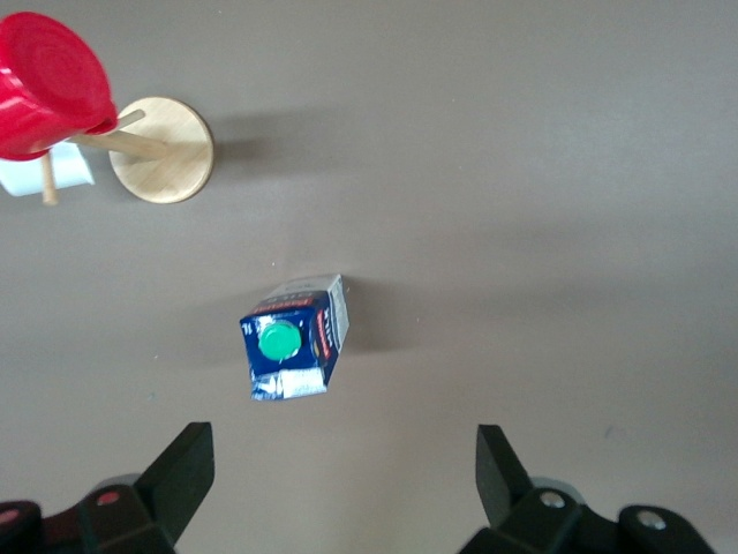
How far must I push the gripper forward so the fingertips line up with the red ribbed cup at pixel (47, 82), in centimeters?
10.8
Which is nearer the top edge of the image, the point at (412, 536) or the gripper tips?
the gripper tips
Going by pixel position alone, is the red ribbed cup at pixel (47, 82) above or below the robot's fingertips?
above
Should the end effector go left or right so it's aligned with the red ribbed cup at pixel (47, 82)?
left
